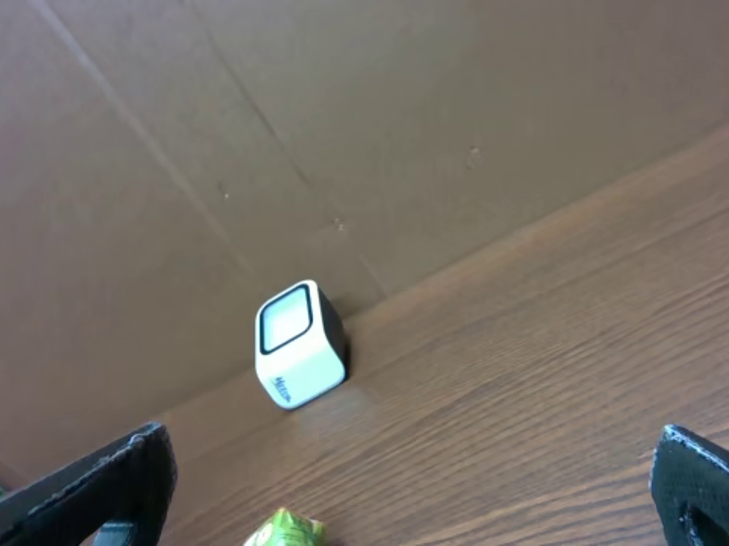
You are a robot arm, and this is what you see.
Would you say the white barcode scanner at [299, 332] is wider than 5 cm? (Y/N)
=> Y.
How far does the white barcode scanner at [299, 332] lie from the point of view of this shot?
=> 54.2 cm.
